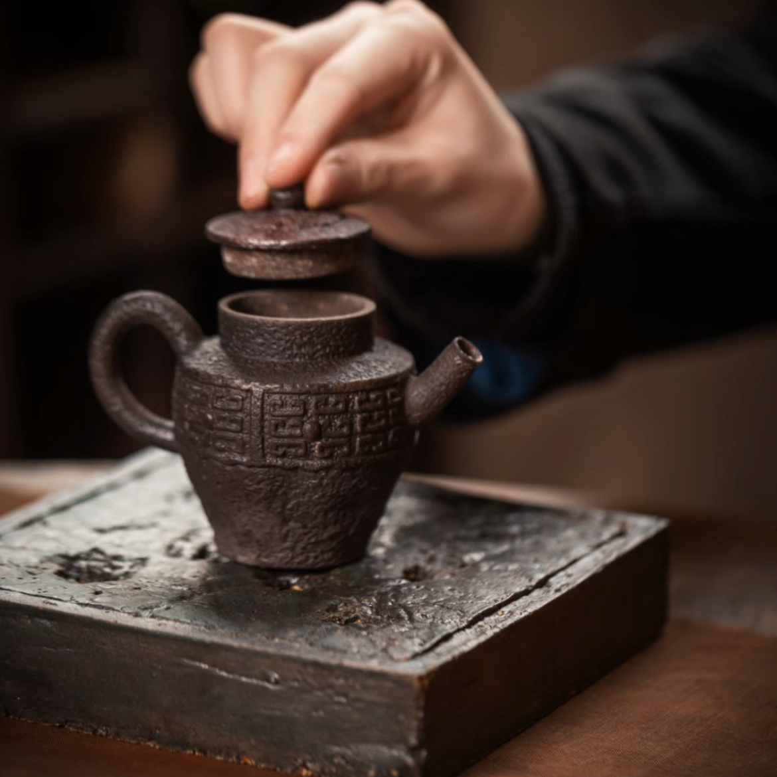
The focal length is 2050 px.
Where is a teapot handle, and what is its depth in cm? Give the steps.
Location: (109, 361)
Opposite edges: (129, 433), (144, 291)
Apparent size = sqrt((144 - 129)^2 + (433 - 291)^2) = 143 px
True size ≈ 4.9 cm
Depth = focal length * true size / apparent size = 2050 * 4.9 / 143 = 70.2 cm
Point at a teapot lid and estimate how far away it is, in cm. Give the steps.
Location: (287, 238)
Opposite edges: (208, 238), (365, 240)
Apparent size = sqrt((365 - 208)^2 + (240 - 238)^2) = 157 px
True size ≈ 5.2 cm
Depth = focal length * true size / apparent size = 2050 * 5.2 / 157 = 67.9 cm
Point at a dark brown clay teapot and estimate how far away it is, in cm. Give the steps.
Location: (283, 415)
Opposite edges: (90, 352), (407, 458)
Apparent size = sqrt((407 - 90)^2 + (458 - 352)^2) = 334 px
True size ≈ 11.0 cm
Depth = focal length * true size / apparent size = 2050 * 11.0 / 334 = 67.5 cm
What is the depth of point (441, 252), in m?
0.843
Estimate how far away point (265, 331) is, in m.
0.671
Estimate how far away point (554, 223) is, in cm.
83.4
